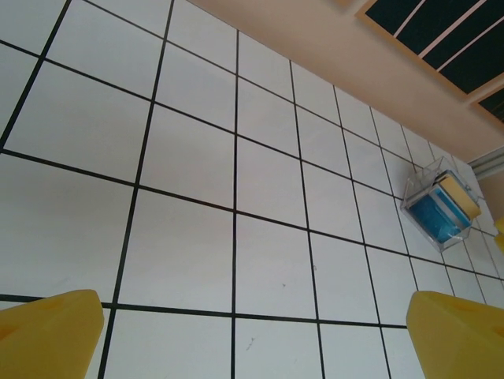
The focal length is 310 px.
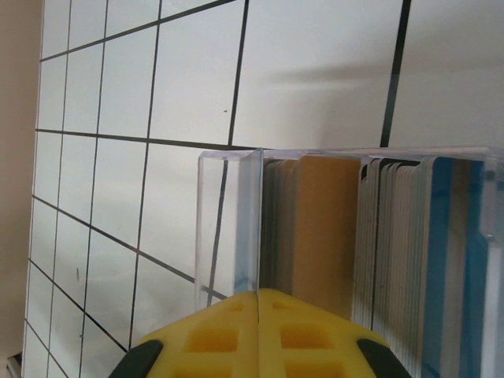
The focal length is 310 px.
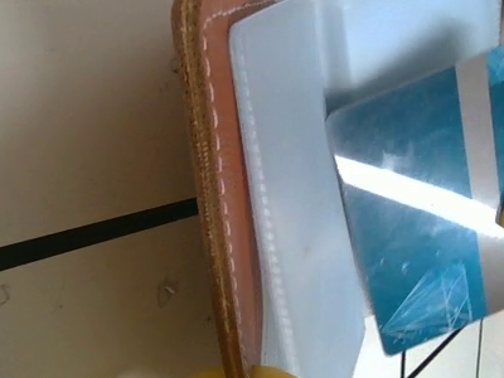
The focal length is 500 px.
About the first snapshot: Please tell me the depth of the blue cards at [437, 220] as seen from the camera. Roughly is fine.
The photo places the blue cards at [437, 220] at a depth of 498 millimeters.
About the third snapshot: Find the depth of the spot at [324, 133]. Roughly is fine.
The camera depth at the spot at [324, 133] is 124 millimeters.
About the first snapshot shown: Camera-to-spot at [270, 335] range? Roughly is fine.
The spot at [270, 335] has a depth from the camera of 283 millimeters.
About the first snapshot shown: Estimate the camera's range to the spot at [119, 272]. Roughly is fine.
The spot at [119, 272] is at a depth of 236 millimeters.
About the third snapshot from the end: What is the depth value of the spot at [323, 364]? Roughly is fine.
From where the picture was taken, the spot at [323, 364] is about 301 millimeters away.
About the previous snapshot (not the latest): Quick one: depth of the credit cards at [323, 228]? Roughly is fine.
The credit cards at [323, 228] sit 106 millimeters from the camera.
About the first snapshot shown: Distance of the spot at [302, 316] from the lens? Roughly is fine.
The spot at [302, 316] has a depth from the camera of 311 millimeters.
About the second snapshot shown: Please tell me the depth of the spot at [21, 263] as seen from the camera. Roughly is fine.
The range from the camera to the spot at [21, 263] is 517 millimeters.
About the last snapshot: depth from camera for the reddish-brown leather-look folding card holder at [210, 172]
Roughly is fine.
Measured from the camera, the reddish-brown leather-look folding card holder at [210, 172] is 76 millimeters away.
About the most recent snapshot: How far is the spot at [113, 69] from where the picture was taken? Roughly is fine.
The estimated depth of the spot at [113, 69] from the camera is 92 millimeters.
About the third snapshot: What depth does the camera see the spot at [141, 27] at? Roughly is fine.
The photo places the spot at [141, 27] at a depth of 96 millimeters.
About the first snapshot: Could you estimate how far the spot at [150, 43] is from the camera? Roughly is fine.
From the look of it, the spot at [150, 43] is 355 millimeters from the camera.
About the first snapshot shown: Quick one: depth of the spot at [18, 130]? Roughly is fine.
The photo places the spot at [18, 130] at a depth of 238 millimeters.
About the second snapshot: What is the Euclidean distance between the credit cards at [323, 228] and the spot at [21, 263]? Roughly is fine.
The credit cards at [323, 228] and the spot at [21, 263] are 592 millimeters apart.
